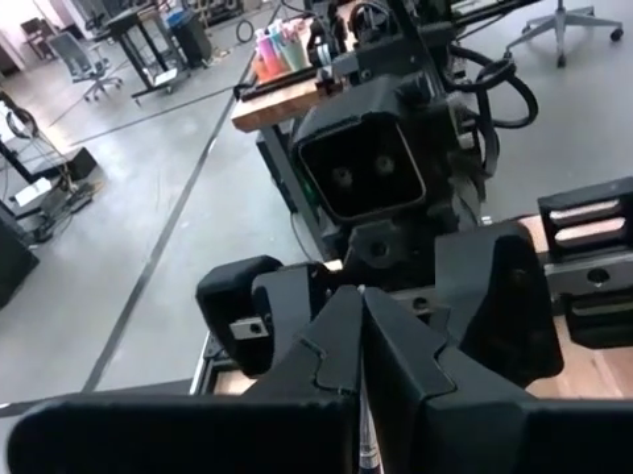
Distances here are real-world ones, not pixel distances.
Euclidean distance the spot at (492, 316) to the spot at (187, 32) = 5.19 m.
depth at the spot at (492, 316) = 0.14 m.
the spot at (187, 32)-the spot at (322, 361) closer to camera = The spot at (322, 361).
